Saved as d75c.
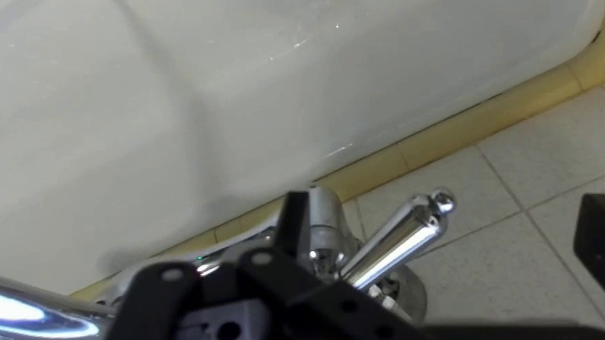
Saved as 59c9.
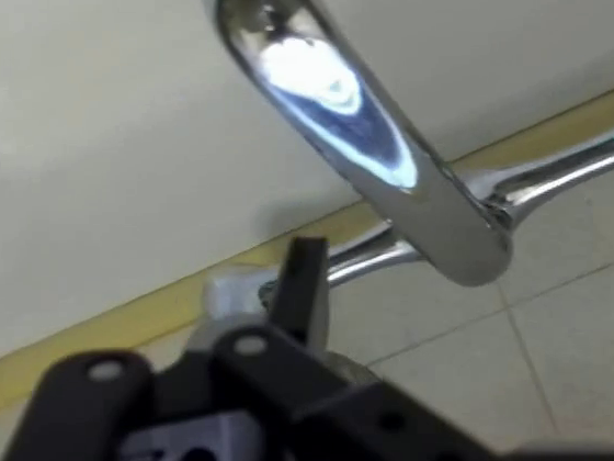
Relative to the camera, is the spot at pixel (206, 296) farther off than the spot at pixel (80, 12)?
No.
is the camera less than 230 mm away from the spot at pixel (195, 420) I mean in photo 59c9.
Yes.
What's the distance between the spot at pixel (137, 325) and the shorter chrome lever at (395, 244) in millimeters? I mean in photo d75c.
127 mm.
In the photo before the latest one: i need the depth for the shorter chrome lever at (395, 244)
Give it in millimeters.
202 mm.
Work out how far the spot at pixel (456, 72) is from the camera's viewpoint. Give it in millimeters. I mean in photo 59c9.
529 mm.
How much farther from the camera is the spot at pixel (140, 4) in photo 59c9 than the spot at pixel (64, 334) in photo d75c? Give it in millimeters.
363 mm.
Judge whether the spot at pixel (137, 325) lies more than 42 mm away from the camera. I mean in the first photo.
Yes.
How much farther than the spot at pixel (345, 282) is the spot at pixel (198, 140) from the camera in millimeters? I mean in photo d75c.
450 mm.
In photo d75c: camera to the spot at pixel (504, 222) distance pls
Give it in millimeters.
321 mm.
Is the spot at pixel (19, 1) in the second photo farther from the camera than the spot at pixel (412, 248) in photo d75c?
Yes.
